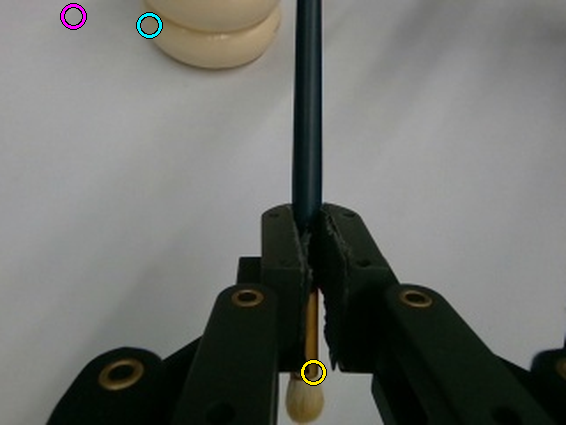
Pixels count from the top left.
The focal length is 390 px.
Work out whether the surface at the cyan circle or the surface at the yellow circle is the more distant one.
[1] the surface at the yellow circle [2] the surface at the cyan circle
[2]
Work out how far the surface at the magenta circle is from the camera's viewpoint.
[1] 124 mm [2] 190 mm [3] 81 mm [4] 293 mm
[4]
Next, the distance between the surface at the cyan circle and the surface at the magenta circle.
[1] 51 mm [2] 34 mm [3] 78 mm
[3]
